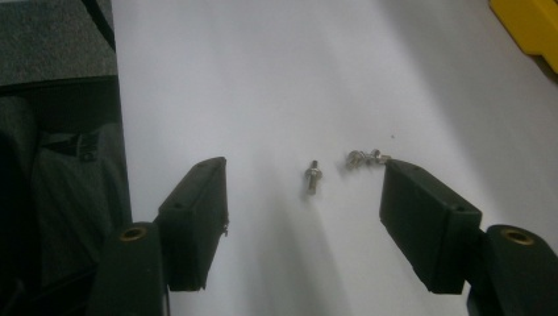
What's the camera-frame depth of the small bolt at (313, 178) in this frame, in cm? 14.6 centimeters
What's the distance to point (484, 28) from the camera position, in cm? 21.1 centimeters
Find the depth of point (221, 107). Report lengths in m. 0.159 meters
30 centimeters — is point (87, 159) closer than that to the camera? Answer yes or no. yes
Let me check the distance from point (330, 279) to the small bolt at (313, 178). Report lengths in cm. 4.8 centimeters
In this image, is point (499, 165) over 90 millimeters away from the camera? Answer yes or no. yes
